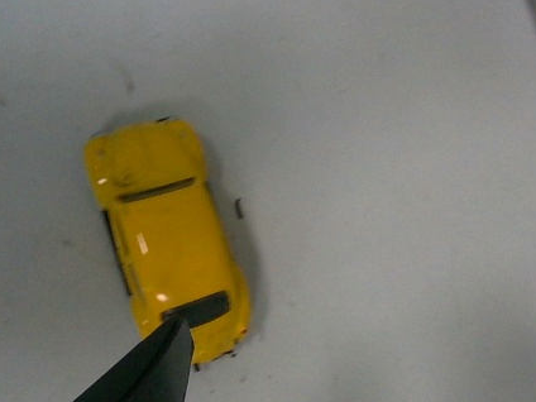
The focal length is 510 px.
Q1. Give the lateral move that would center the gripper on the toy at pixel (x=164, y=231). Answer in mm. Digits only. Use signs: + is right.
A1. -72

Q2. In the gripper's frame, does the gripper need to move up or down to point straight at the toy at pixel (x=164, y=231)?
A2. down

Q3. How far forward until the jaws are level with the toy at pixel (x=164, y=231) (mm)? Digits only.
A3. 85

